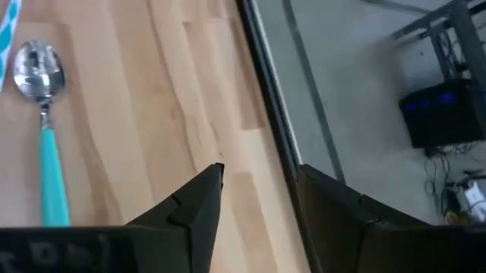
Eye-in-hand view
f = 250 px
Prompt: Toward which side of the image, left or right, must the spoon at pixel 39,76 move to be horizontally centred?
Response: right

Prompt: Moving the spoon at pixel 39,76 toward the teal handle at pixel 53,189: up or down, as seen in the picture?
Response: down

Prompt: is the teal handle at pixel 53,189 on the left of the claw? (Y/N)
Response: Y

